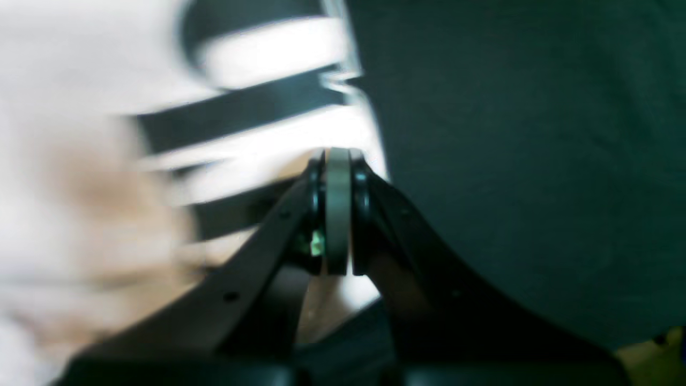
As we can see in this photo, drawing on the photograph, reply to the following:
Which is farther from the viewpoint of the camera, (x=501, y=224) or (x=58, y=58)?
(x=501, y=224)

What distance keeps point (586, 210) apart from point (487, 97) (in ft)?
0.292

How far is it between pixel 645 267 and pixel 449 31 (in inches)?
7.31

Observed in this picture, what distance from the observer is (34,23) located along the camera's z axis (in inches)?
4.54

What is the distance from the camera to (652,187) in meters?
0.168

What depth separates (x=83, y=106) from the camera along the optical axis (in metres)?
0.120

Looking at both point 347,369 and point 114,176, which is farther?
point 347,369

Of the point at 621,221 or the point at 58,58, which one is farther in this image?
the point at 621,221

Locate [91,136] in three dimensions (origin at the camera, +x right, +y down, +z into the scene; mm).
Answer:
(-105, -24, 121)

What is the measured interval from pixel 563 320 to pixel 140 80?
25.7 centimetres

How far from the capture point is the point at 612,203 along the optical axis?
167 mm

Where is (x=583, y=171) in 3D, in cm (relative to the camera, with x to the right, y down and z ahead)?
(13.3, -1.2, 16.2)

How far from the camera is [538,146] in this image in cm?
15.7

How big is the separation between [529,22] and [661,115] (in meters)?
0.095

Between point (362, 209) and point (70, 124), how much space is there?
12.6 cm

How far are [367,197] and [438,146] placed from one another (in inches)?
3.07

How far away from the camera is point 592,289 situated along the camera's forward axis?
0.575 feet

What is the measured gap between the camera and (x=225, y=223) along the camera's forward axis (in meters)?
0.122

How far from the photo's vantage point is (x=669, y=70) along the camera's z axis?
157 millimetres

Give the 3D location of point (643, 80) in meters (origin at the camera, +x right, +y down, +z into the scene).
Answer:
(0.162, -0.061, 0.156)

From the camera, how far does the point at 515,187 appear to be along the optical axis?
6.27 inches
